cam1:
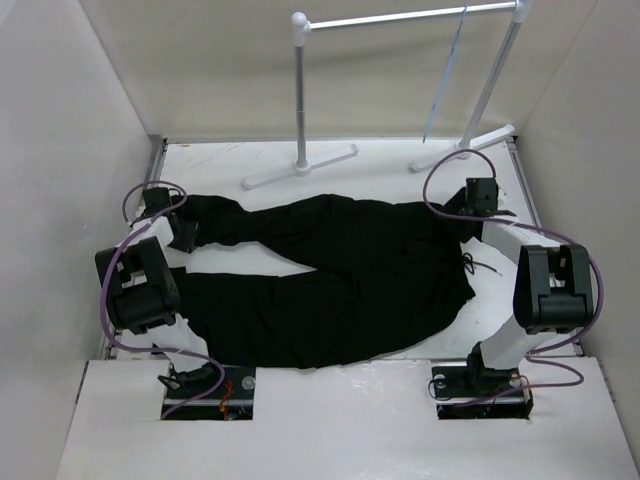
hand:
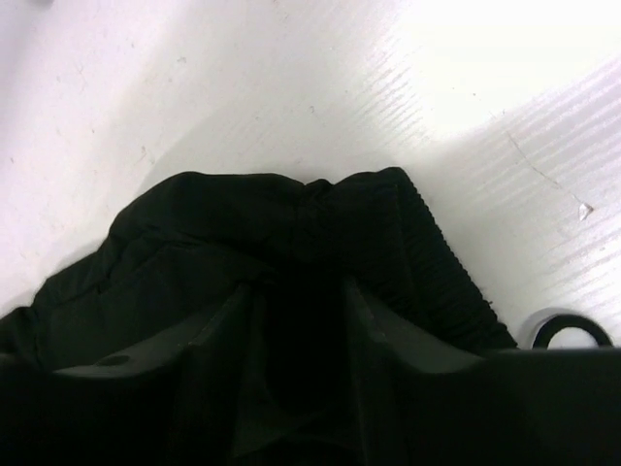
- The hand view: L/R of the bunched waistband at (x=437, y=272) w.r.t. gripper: right
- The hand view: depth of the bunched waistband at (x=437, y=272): 15.0 cm
